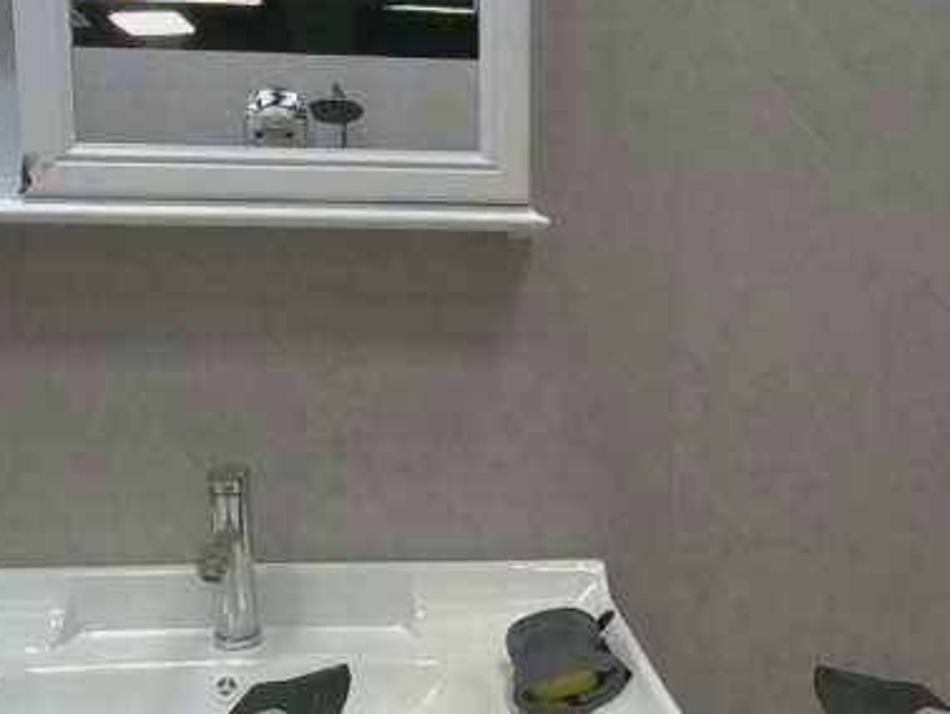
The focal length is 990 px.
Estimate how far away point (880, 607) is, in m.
1.213
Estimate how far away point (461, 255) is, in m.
1.089
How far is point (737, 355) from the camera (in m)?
1.144
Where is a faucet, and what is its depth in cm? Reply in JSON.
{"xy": [227, 564], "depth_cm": 95.6}
